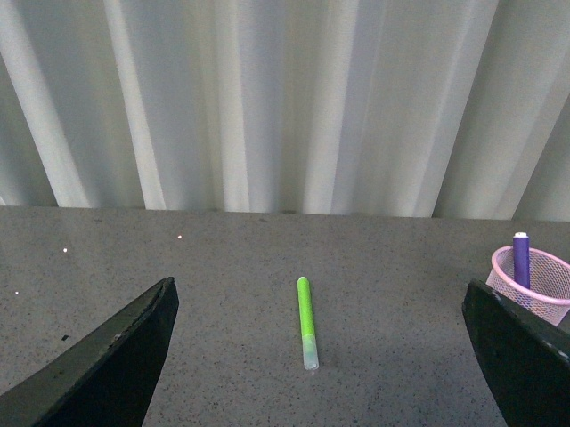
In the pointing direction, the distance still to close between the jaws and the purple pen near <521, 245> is 0.262 meters.
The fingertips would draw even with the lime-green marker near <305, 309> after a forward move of 0.247 meters.
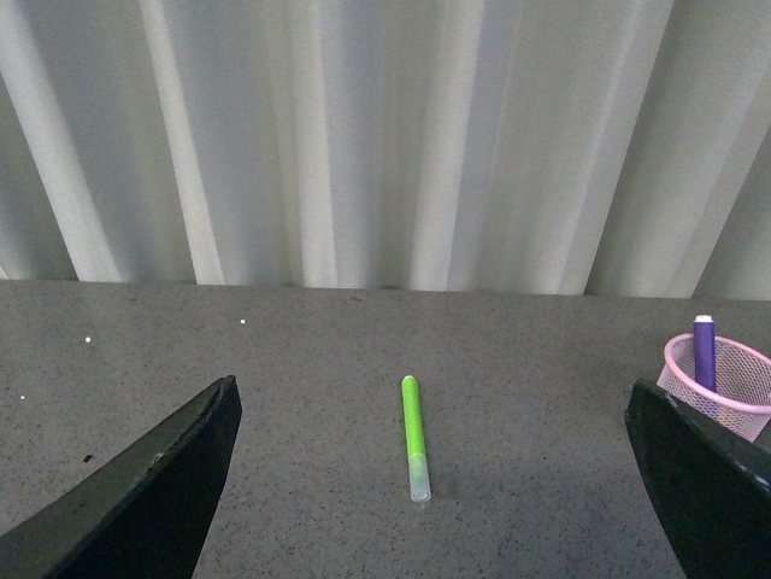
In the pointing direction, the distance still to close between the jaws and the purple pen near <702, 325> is 0.267 meters.
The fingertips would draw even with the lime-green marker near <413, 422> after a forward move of 0.244 meters.
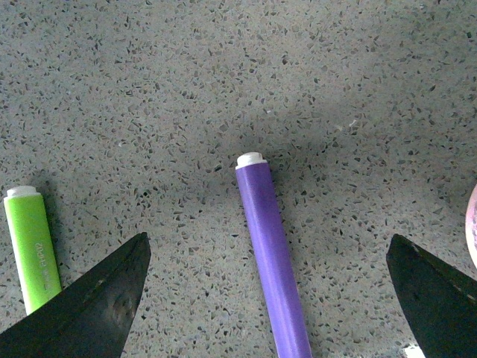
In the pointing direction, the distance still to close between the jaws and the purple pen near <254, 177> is 0.038 meters.
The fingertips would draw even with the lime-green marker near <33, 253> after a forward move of 0.029 meters.
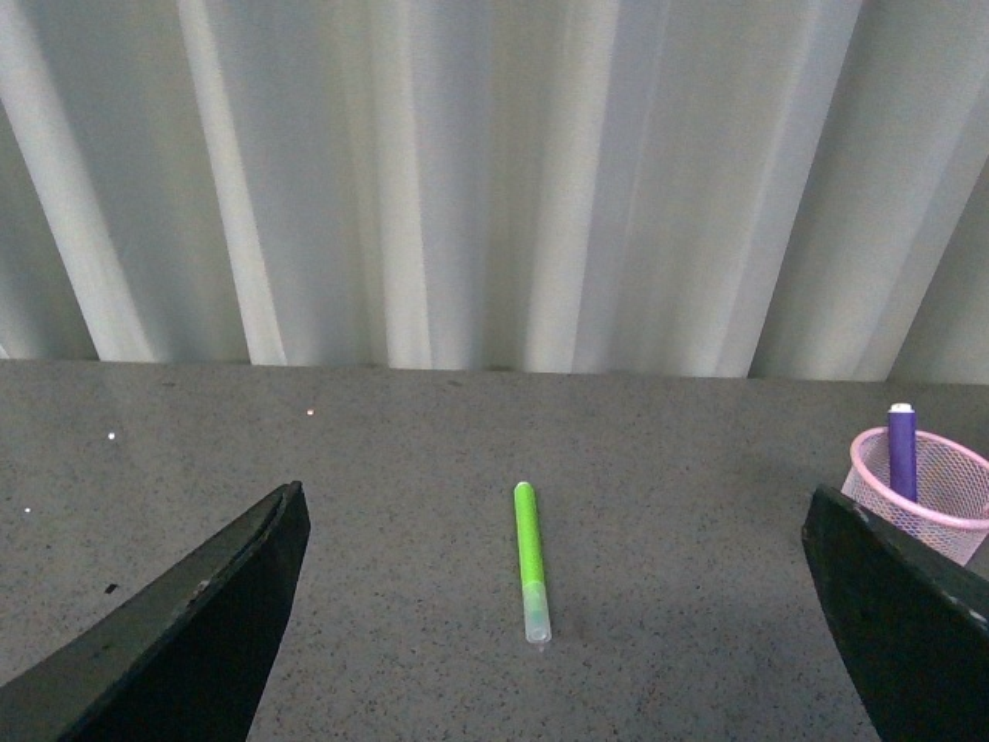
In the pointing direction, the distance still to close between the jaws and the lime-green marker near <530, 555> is 0.231 meters.
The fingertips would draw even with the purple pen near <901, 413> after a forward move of 0.266 meters.
